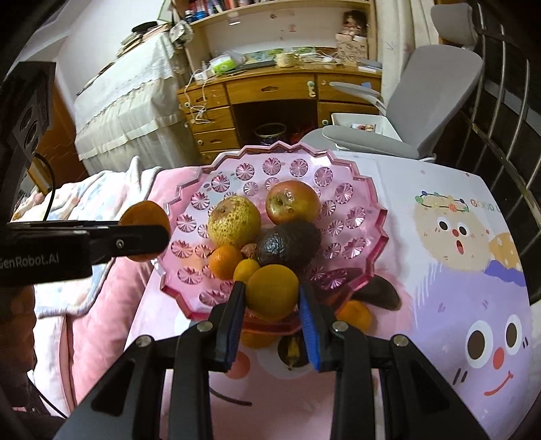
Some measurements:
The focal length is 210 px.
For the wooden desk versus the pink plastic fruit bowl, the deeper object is the wooden desk.
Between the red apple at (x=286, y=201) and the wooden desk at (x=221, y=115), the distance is 43.8 in.
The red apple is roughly 2.6 in across.
